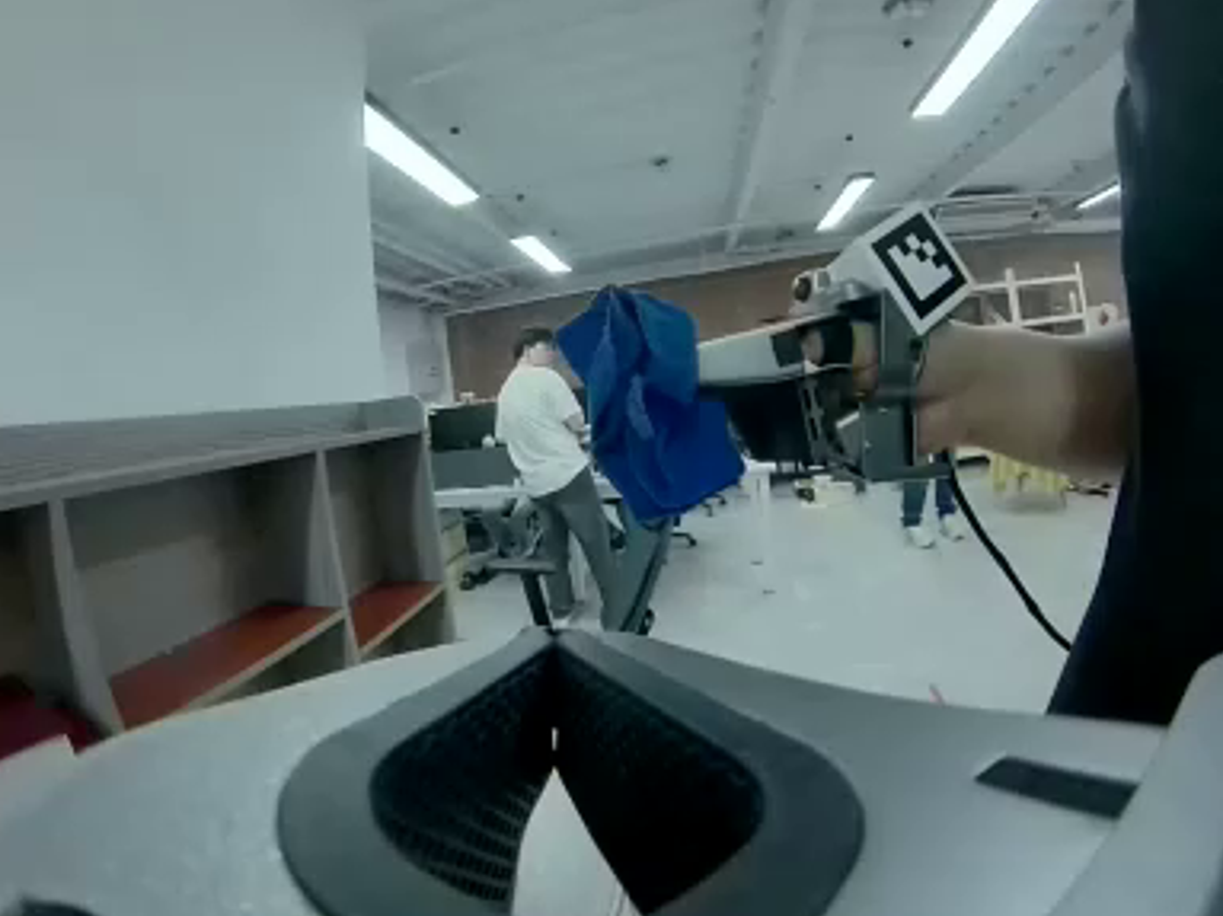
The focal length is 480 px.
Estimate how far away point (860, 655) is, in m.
1.785
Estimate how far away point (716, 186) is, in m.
3.847
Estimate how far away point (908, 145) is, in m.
3.110
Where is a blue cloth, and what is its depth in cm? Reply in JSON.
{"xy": [662, 438], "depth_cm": 25.5}
